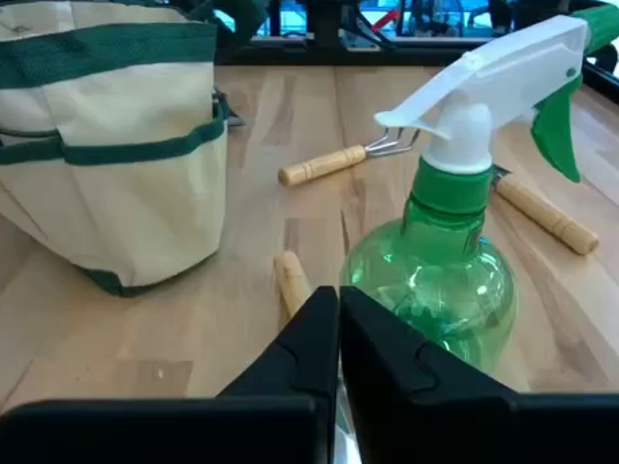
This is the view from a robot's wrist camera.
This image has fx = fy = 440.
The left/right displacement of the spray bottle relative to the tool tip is 4.2 centimetres to the right.
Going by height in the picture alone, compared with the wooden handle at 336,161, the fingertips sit lower.
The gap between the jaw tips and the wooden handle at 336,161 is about 29.6 centimetres.
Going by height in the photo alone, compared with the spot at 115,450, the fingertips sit higher.
